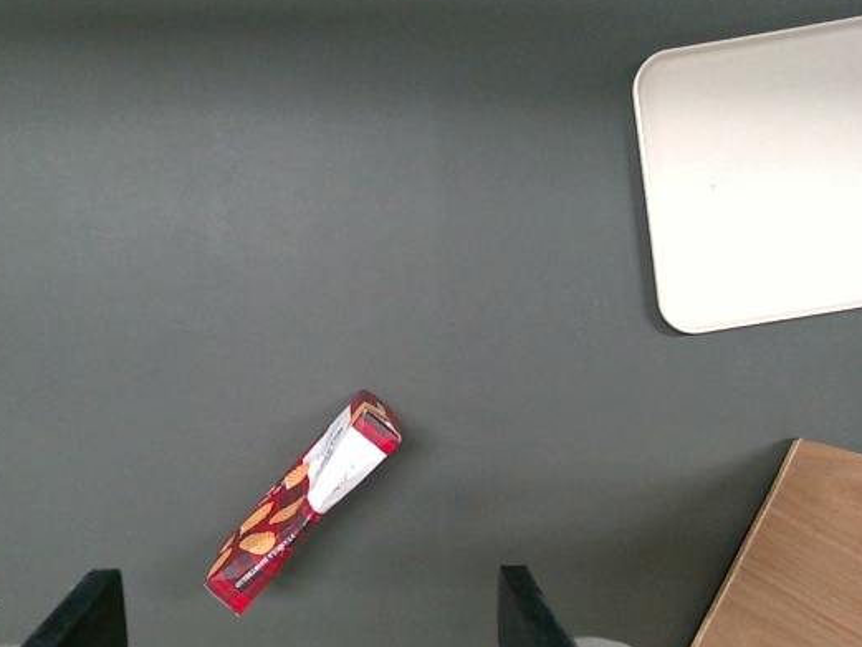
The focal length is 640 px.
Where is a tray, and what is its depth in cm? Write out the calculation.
Position in the image: (763, 177)
Endpoints: (752, 35), (786, 319)
Span in the image = sqrt((786 - 752)^2 + (319 - 35)^2) = 286 px
True span: about 26.8 cm
Depth = focal length * true span / span in the image = 640 * 26.8 / 286 = 60.0 cm
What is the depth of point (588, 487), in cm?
63.8
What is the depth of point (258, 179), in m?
0.618
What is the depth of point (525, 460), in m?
0.637
